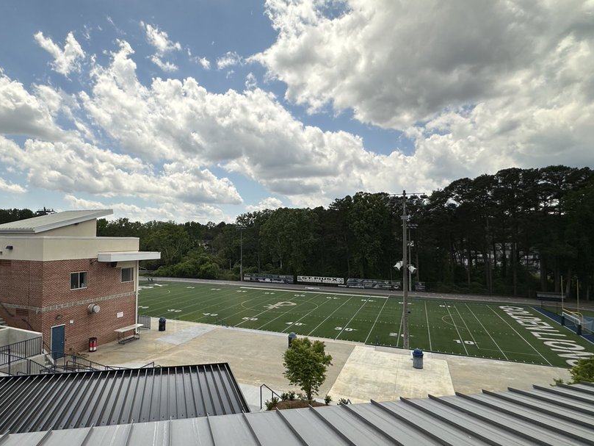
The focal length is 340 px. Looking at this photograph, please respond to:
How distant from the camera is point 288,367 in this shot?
1165 cm

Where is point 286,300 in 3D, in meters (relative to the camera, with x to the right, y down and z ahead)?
(-1.36, 8.52, 37.24)

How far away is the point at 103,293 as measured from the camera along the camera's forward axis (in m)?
18.4

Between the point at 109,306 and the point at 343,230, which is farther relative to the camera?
the point at 343,230

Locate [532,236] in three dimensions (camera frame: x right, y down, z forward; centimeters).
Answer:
(3028, 175, 4824)

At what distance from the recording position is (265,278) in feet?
183

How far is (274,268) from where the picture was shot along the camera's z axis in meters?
63.2

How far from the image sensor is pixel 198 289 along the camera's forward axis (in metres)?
44.4

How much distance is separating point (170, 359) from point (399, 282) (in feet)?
131

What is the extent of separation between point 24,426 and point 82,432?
401 cm

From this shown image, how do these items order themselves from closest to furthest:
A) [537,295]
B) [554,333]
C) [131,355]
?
[131,355]
[554,333]
[537,295]

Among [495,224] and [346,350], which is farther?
[495,224]

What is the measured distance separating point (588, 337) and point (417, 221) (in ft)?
106

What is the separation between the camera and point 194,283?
50.5 m

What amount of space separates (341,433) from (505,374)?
52.9ft

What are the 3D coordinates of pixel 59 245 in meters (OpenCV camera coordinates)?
(-11.92, 1.11, 15.73)

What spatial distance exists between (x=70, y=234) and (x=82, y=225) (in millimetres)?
931

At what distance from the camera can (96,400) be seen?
7818 mm

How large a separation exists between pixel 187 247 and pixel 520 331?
61451mm

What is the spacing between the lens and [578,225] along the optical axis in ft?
146

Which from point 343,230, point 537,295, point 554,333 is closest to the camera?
point 554,333

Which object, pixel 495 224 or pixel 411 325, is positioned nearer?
pixel 411 325

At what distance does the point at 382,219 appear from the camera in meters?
54.9
